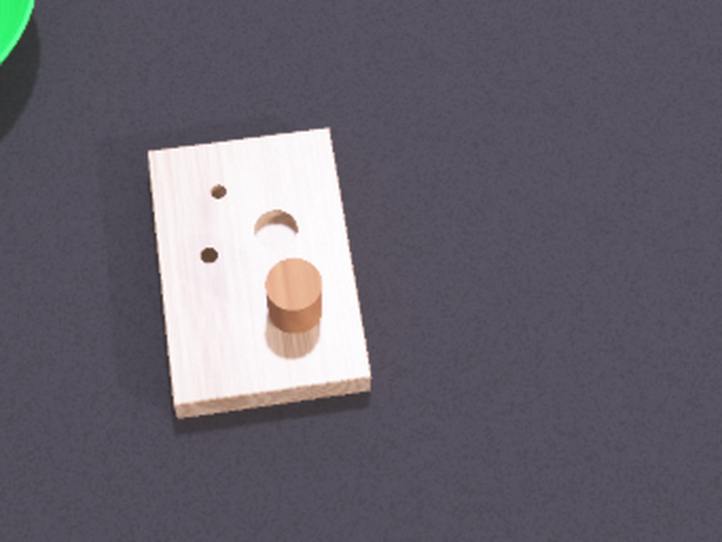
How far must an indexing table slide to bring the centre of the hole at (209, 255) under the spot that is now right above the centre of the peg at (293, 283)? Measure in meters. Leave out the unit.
0.035
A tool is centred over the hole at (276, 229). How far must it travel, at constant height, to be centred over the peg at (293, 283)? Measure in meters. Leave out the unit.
0.029
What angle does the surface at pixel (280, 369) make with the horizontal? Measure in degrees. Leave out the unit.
0
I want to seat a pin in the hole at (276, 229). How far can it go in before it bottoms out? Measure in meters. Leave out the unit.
0.006
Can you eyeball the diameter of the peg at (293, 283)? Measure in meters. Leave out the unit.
0.018
